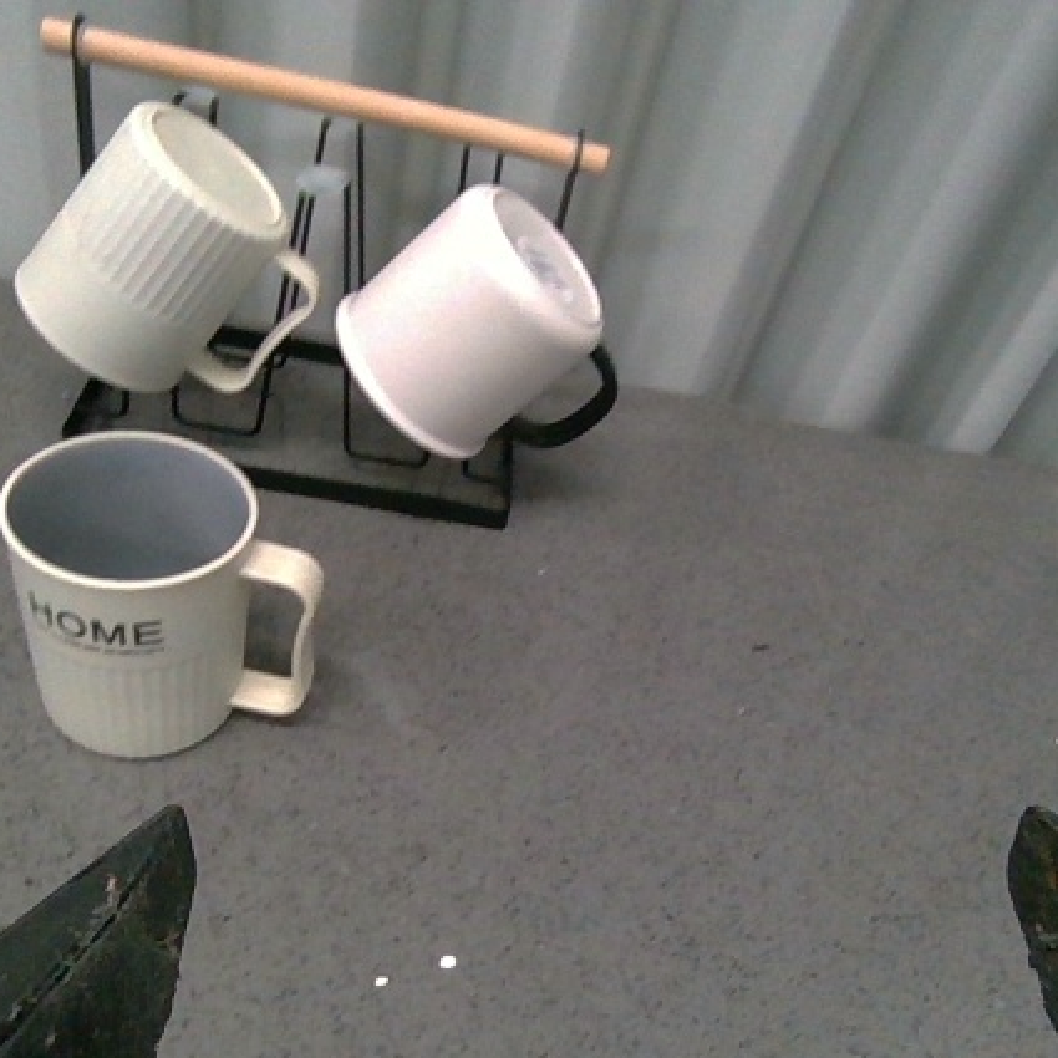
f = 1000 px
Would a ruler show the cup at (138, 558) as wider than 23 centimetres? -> no
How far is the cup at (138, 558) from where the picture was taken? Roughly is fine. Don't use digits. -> forty centimetres
